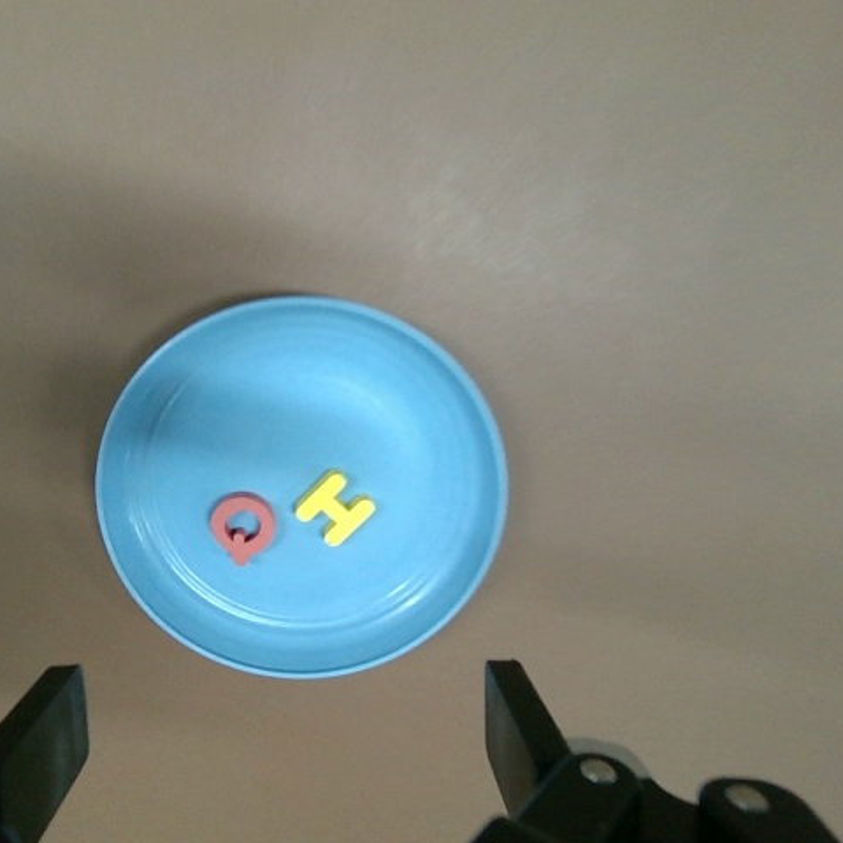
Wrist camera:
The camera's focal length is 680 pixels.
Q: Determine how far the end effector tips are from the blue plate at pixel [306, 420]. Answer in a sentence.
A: It's 18.2 centimetres.
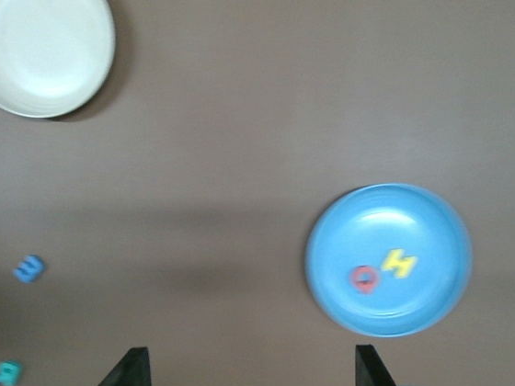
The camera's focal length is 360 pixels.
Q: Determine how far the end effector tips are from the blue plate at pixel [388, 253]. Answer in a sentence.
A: It's 33.5 centimetres.
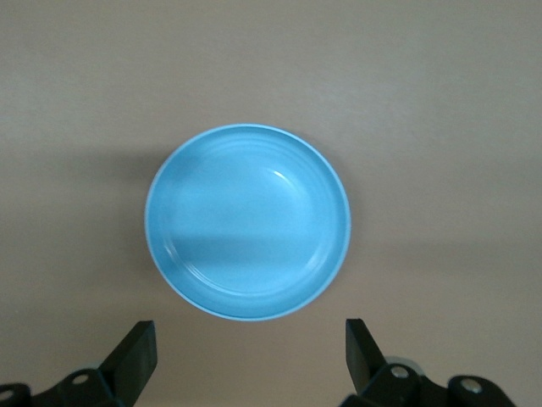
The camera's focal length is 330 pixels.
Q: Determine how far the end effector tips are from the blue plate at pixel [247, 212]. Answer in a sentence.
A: It's 17.5 centimetres.
